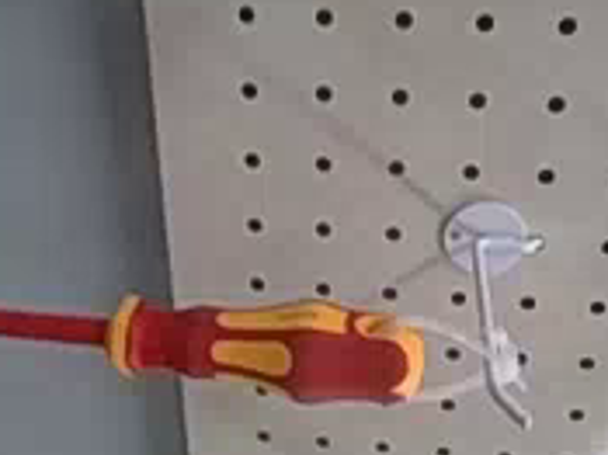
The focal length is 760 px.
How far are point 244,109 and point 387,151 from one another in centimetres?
5.8

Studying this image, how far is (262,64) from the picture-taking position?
0.935 ft

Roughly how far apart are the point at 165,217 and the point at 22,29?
0.336 feet

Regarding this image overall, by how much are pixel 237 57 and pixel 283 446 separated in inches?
7.62

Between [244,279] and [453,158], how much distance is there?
105mm

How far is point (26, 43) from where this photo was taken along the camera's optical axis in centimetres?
32.6

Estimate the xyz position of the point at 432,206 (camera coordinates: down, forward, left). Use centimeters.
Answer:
(-0.8, 30.1, -5.2)

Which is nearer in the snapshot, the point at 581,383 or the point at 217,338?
the point at 217,338

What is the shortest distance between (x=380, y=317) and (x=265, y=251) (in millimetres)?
95

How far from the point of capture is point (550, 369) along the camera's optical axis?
32.9 centimetres

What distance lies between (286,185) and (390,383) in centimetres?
10.6

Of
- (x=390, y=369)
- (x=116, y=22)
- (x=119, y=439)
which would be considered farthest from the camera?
(x=119, y=439)

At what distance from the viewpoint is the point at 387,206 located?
30.4cm

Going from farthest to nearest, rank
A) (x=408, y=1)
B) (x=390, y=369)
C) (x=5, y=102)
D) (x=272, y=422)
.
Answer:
(x=272, y=422) > (x=5, y=102) > (x=408, y=1) > (x=390, y=369)

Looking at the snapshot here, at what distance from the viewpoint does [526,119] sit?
27.9 cm

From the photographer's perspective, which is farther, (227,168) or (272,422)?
(272,422)

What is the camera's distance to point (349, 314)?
0.238m

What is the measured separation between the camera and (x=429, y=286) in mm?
318

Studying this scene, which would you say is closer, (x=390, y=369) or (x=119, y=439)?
(x=390, y=369)

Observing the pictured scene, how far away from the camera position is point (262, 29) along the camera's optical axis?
0.915ft

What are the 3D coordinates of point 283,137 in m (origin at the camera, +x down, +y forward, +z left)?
(-0.036, 0.297, 0.008)

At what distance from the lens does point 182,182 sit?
0.314 metres

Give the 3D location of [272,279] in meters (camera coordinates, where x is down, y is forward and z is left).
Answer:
(0.023, 0.329, 0.013)
